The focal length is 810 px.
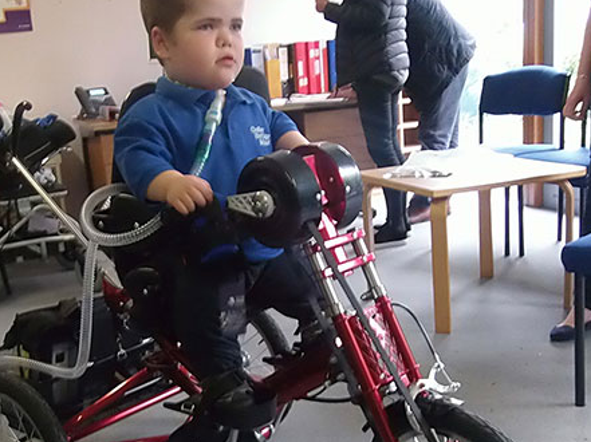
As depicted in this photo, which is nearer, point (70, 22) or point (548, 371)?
point (548, 371)

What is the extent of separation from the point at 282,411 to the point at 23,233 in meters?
2.35

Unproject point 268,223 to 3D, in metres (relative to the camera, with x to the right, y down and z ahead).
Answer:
(-0.04, 0.00, 1.18)

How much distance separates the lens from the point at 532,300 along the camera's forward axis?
9.43 feet

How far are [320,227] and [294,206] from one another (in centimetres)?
13

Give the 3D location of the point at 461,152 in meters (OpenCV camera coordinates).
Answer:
(0.62, -0.26, 3.11)

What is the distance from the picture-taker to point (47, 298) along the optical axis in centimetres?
335

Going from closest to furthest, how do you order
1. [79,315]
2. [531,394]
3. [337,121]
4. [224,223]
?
1. [224,223]
2. [79,315]
3. [531,394]
4. [337,121]

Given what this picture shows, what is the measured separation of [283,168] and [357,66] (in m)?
2.64

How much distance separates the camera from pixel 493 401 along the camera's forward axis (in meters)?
2.10

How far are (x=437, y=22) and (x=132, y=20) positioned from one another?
1616 mm

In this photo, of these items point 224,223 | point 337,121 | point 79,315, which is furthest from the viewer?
point 337,121

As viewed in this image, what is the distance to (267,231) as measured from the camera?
3.89ft

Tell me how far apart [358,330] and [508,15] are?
12.1ft

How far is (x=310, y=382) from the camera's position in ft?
4.50

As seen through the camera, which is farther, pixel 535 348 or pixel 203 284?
pixel 535 348

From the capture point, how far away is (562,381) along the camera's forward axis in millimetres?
2199

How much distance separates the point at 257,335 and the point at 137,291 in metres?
0.76

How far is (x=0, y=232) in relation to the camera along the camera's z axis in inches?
135

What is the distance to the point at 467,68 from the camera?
4026 mm

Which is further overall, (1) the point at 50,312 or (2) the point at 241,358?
(1) the point at 50,312

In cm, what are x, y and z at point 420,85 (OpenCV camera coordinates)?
(59, -65, 395)

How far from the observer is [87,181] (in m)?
4.32
